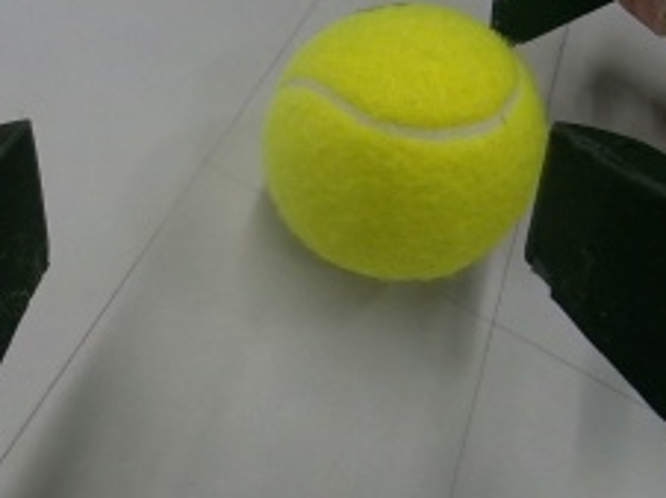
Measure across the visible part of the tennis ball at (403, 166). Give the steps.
Actual size ~ 6.1 cm
Edge pixels: (403, 4), (403, 278)
Size in the image = 278 - 4 = 274 px
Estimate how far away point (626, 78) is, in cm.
25.9
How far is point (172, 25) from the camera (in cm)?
21.0
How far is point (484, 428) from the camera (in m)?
0.161
